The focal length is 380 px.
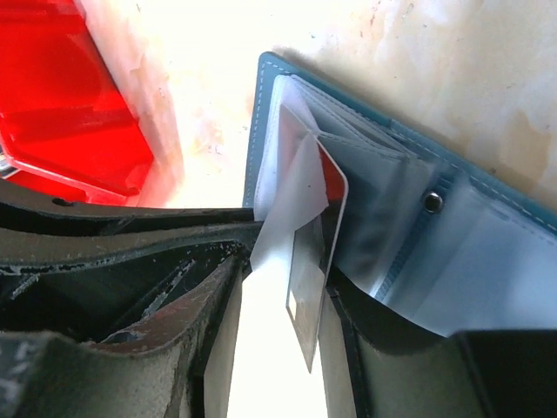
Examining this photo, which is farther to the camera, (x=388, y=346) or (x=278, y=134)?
(x=278, y=134)

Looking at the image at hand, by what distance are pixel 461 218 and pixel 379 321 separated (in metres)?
0.045

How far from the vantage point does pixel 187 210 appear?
0.157 meters

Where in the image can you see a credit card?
(308, 292)

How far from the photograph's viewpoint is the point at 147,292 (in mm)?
141

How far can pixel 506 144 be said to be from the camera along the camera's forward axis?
9.5cm

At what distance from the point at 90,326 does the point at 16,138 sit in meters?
0.130

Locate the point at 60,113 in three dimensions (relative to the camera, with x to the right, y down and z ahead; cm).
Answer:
(-12.9, -5.7, 22.6)

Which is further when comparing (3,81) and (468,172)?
(3,81)

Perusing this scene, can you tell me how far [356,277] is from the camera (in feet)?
0.449

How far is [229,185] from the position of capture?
0.646ft

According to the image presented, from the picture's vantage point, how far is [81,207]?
14.7 cm

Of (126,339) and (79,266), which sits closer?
(126,339)

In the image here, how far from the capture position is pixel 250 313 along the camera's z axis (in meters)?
0.223

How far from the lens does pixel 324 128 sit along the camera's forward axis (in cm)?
12.8

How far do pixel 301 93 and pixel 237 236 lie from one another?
60 mm

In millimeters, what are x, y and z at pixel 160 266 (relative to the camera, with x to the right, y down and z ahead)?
(-43, 21, 140)

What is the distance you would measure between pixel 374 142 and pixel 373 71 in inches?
0.87
